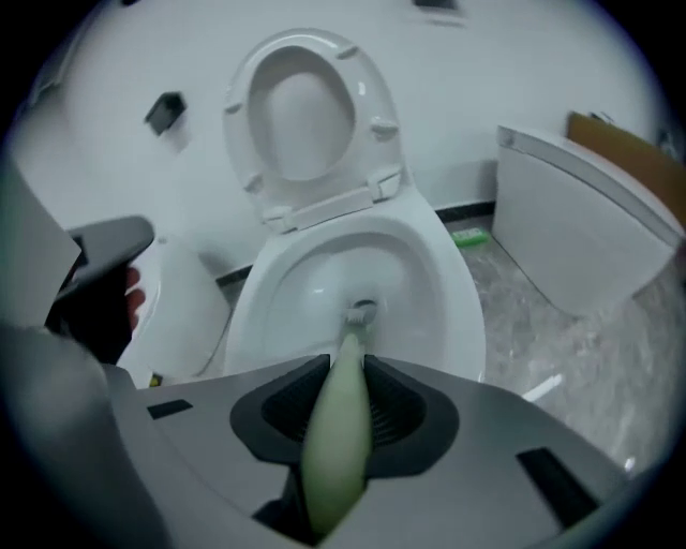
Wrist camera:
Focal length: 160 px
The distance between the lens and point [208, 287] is 73.6 centimetres.
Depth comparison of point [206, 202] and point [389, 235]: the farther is point [206, 202].
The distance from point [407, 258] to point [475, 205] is 80.2 centimetres.
